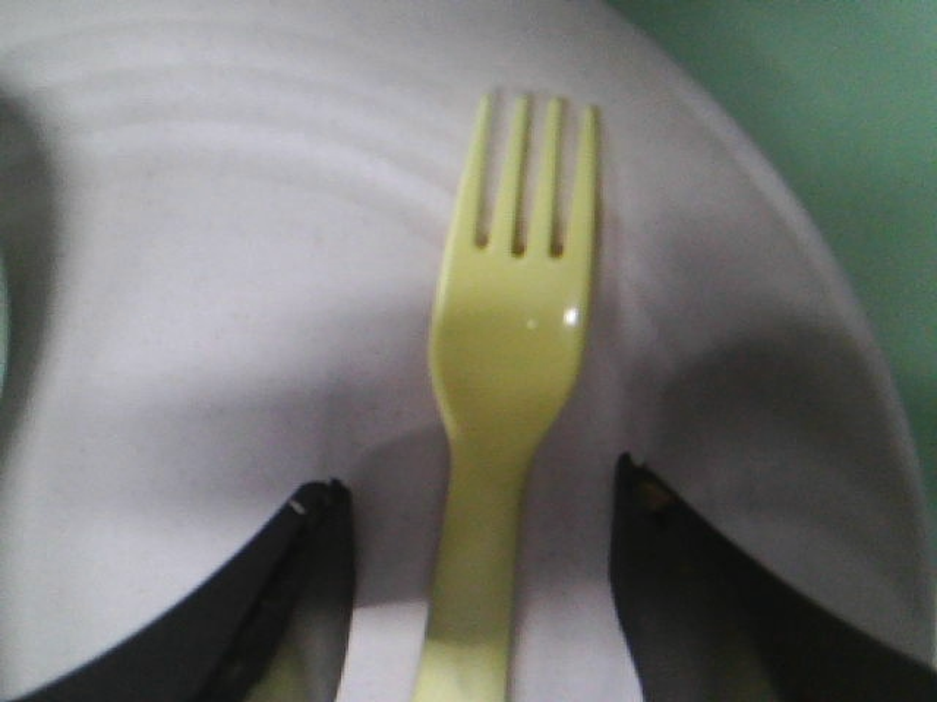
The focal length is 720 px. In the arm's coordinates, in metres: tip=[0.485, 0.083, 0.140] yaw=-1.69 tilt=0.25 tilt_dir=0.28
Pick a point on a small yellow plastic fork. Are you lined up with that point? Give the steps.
Small yellow plastic fork: pixel (513, 296)
Going straight down, the gripper lands at: (485, 516)
Error right in the image ≈ 0.006 m
Error up in the image ≈ 0.038 m
Image right, in the arm's axes = (cos(yaw), sin(yaw)) = (cos(-1.69), sin(-1.69)) = (-0.119, -0.993)
Image up, in the arm's axes = (-sin(yaw), cos(yaw)) = (0.993, -0.119)
Move = error right * image right + error up * image up = 0.006 * (-0.119, -0.993) + 0.038 * (0.993, -0.119) = (0.037, -0.010) m
New position = tip + move = (0.485, 0.083) + (0.037, -0.010) = (0.522, 0.073) m
Distance to move = sqrt(0.037^2 + (-0.010)^2) = 0.038 m
Lined up (within 0.02 m)? 0.038 >= 0.02, so no
